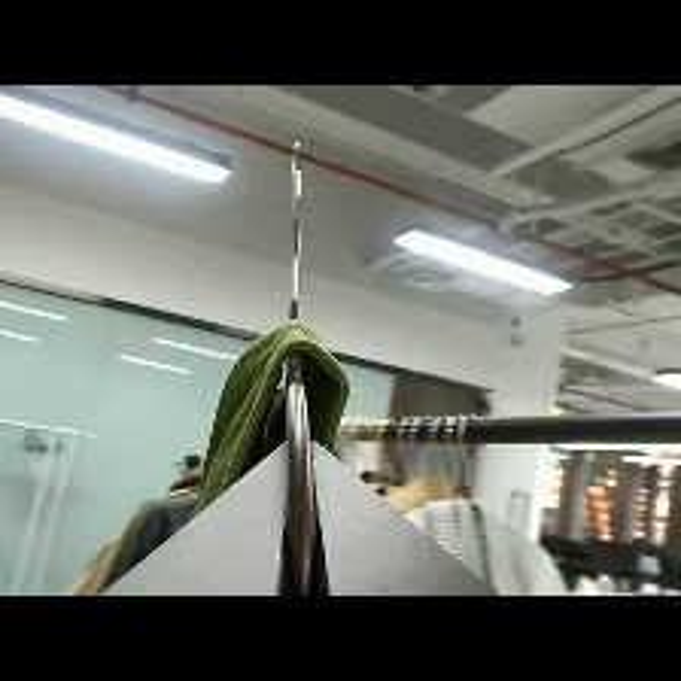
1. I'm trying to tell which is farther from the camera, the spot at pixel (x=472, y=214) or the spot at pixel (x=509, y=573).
spot at pixel (x=472, y=214)
